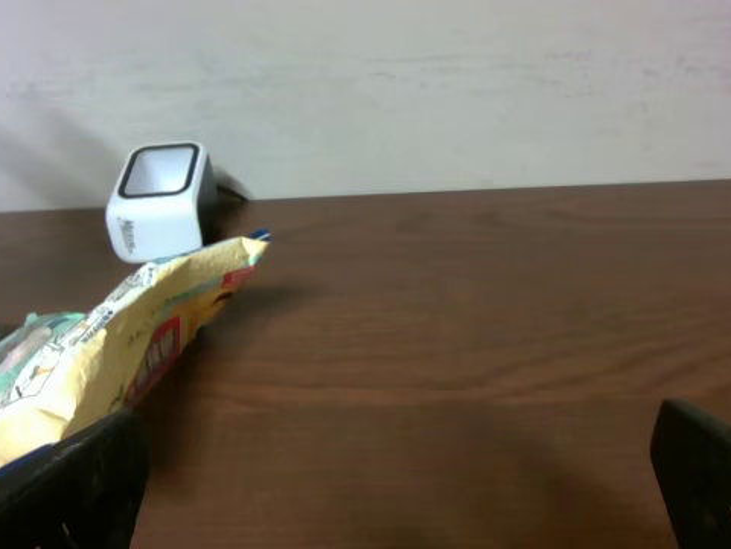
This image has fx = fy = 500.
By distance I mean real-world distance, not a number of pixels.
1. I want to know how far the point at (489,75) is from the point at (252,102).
27.0 centimeters.
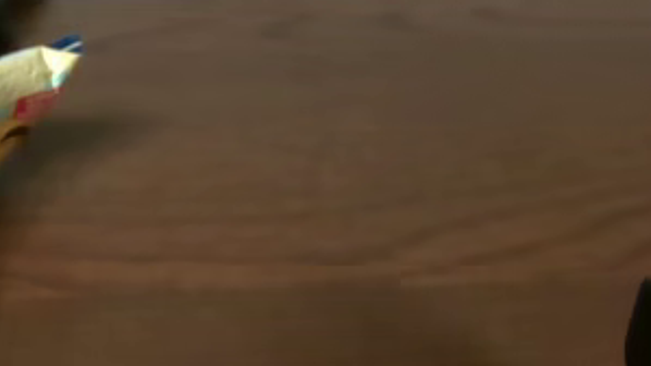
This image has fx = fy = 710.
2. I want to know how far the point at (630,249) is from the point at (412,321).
11.4 centimeters.
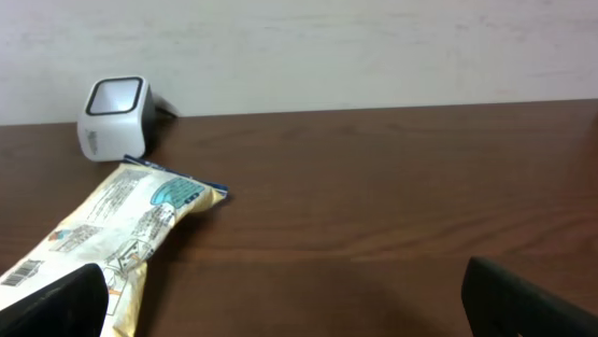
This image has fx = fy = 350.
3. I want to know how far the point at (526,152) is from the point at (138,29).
59.4 centimeters.
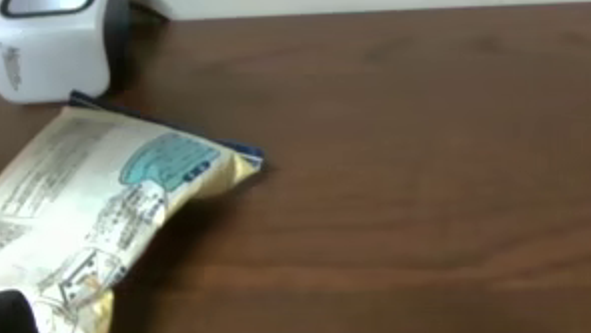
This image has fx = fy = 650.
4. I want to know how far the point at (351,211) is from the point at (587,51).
26.6 centimeters.
